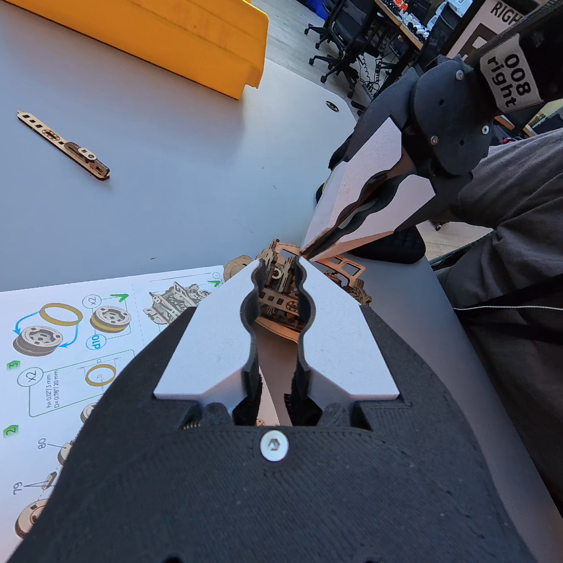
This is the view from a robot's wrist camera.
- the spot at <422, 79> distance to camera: 15 centimeters.
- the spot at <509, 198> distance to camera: 31 centimeters.
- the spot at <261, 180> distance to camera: 29 centimeters.
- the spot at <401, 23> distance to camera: 219 centimeters.
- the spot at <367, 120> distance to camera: 15 centimeters.
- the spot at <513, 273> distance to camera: 28 centimeters.
